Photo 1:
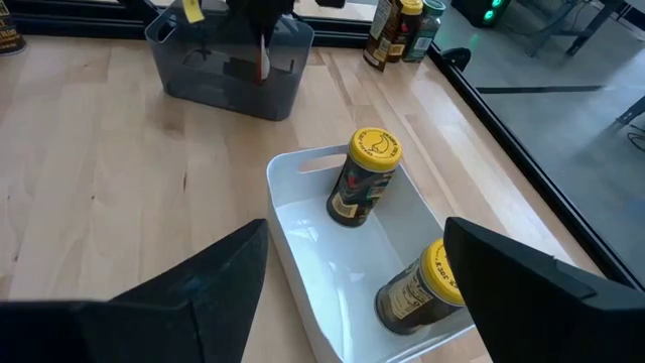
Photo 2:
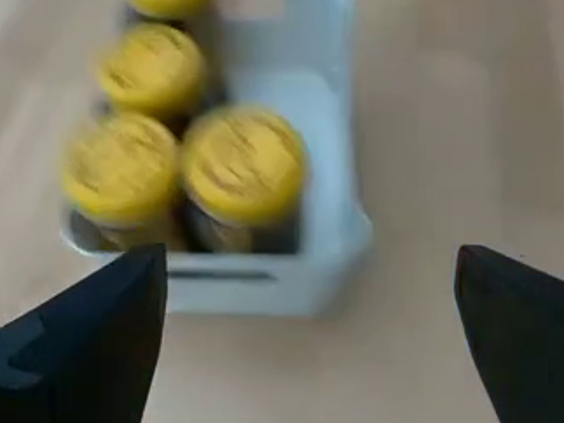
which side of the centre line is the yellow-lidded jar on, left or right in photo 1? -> Right
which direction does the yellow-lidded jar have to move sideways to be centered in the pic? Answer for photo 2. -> Right
